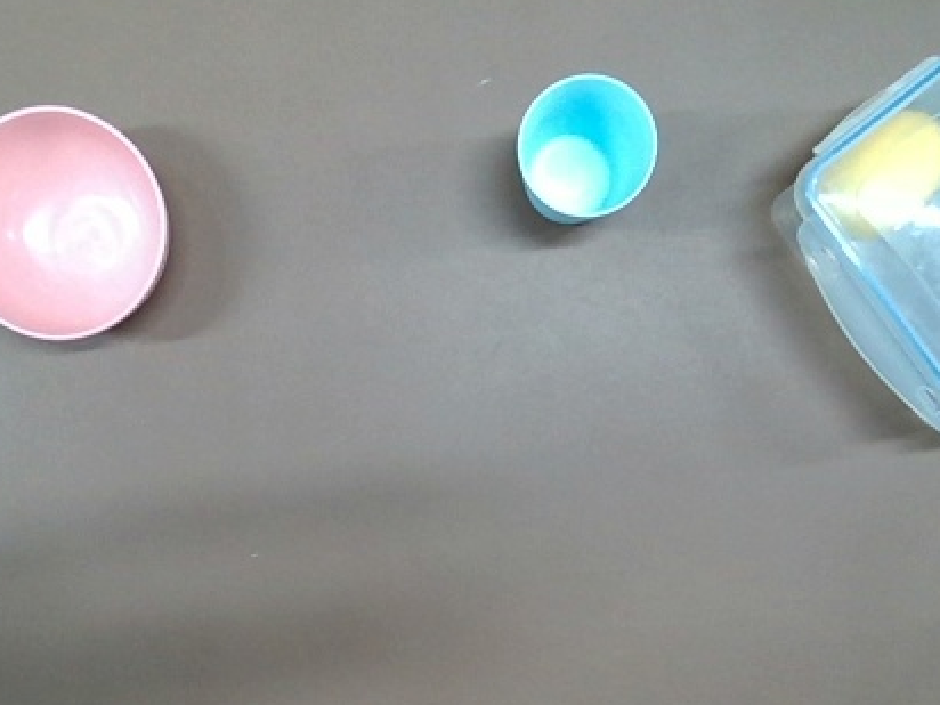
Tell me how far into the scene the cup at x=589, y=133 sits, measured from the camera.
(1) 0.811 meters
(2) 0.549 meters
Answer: 2
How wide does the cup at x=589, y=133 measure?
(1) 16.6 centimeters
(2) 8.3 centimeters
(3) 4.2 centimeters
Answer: 2
